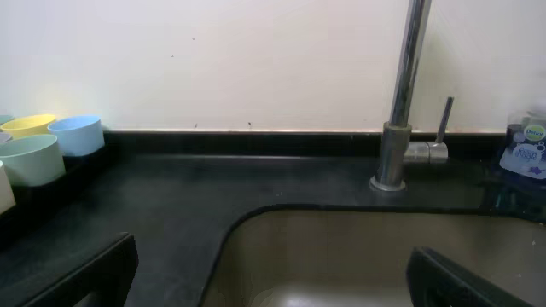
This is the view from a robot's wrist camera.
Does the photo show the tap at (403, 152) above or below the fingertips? above
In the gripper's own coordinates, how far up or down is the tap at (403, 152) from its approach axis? down: 98mm
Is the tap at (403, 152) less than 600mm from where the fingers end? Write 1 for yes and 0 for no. 1
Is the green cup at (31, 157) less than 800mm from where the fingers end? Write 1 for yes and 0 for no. 1
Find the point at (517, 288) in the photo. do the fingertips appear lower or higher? higher
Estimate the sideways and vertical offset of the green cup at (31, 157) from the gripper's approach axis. left: 323mm, down: 99mm
